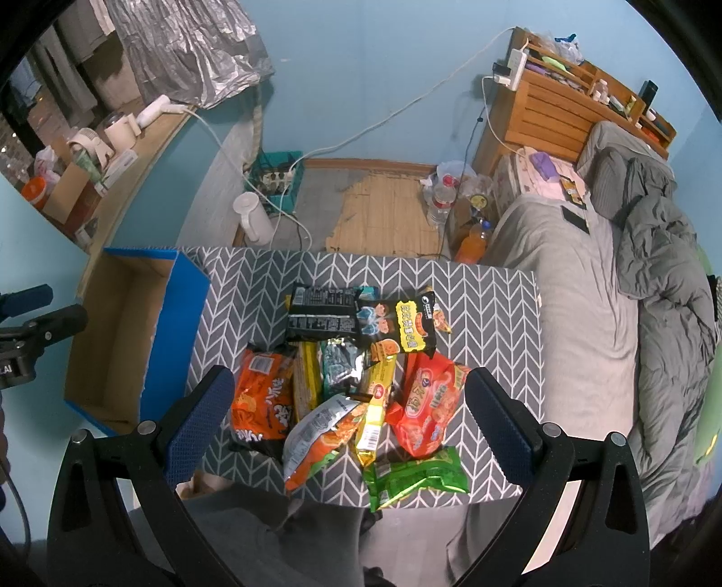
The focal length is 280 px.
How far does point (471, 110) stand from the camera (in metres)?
1.020

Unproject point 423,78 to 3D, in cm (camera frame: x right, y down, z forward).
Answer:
(32.4, -94.1, 91.9)

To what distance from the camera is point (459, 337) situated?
1.325 ft

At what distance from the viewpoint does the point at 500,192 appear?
3.389ft

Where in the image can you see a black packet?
(324, 321)

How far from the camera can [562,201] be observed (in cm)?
80.4

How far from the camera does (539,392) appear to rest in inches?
14.12

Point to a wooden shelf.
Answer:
(555, 104)

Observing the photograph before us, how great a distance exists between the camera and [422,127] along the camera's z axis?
1.176 metres

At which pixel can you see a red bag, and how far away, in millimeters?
[431,406], 346 millimeters

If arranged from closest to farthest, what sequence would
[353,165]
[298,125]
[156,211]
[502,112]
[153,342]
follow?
[153,342] < [156,211] < [502,112] < [298,125] < [353,165]

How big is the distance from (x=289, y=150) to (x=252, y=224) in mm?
571

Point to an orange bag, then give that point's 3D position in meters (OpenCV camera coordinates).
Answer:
(261, 397), at (-0.112, 0.133, 0.331)

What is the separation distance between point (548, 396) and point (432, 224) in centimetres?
99.1

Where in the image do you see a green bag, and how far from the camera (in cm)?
(415,474), 28.7 cm

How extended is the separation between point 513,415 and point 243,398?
31.8cm

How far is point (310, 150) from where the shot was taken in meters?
1.393

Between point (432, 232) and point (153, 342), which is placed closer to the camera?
point (153, 342)

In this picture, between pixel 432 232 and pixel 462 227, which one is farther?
pixel 432 232

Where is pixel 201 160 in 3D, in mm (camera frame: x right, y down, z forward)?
(-576, -524, 892)

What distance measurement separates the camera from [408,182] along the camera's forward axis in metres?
1.433

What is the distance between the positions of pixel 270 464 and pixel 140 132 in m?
1.012
